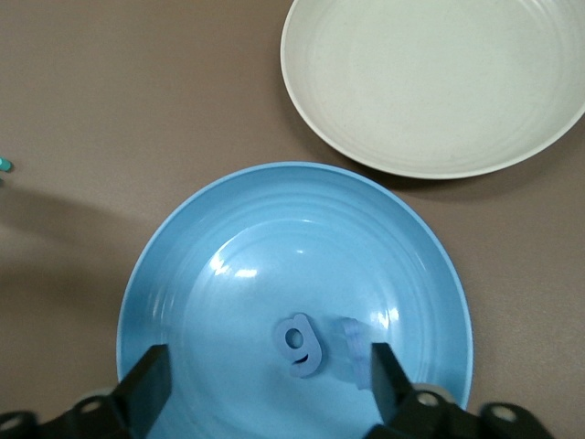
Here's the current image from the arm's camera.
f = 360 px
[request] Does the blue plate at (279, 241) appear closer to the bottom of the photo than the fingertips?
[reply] No
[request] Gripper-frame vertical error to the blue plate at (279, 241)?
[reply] 3.8 cm up
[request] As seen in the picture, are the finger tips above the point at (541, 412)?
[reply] Yes
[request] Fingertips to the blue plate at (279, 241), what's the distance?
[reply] Around 8.1 cm
